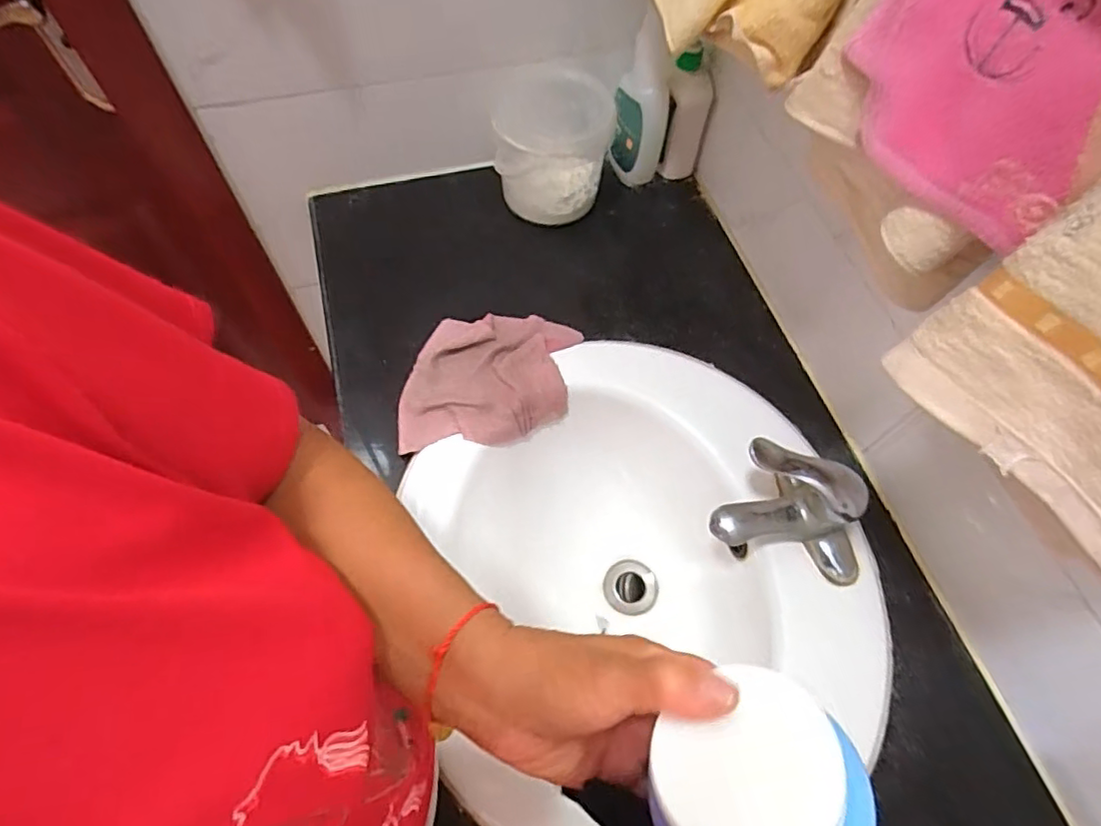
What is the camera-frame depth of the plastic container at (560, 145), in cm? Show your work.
Edge pixels: (551, 64), (551, 226)
Real size across the view ≈ 20.5 cm
Size in pixels = 226 - 64 = 162 px
Focal length ≈ 590 px
Distance = focal length * real size / size in pixels = 590 * 20.5 / 162 = 74.7 cm
